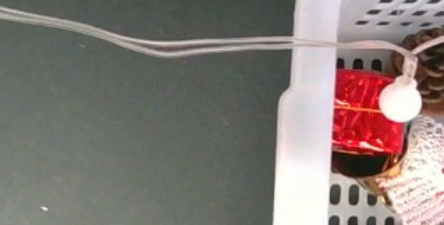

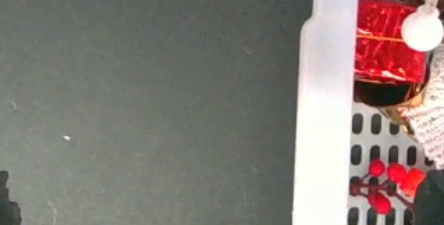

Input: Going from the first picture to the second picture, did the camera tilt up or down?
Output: down
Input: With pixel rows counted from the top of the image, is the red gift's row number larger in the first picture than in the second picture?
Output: yes
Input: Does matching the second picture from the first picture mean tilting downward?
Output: yes
